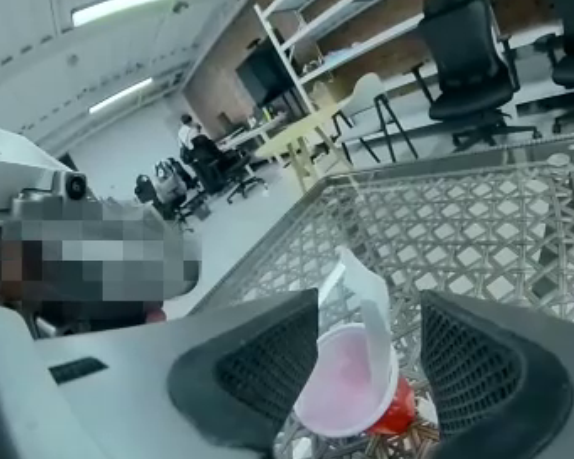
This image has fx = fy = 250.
Prompt: how far between the point at x=293, y=189 and the point at x=162, y=17
Use m.
Response: 2.89 m

Prompt: distance the point at x=207, y=162 and the point at x=539, y=137
Use m.
Response: 3.93 m

Prompt: Of the two, the point at x=162, y=17 and the point at x=510, y=216, which is closest to the camera?
Response: The point at x=510, y=216

Prompt: depth from camera for the point at x=207, y=162
Use m.
Response: 3.81 m

Prompt: What distance separates the point at x=293, y=189 from the camera, in m?
Response: 2.79 m

Prompt: How far is the point at x=293, y=249 from where the picture was taken, in m?
Response: 0.49 m

Prompt: What's the spatial distance between the point at x=510, y=216 and the point at x=293, y=249, in m?
Response: 0.36 m

Prompt: Estimate depth: the point at x=344, y=86. Use m.
Response: 2.50 m

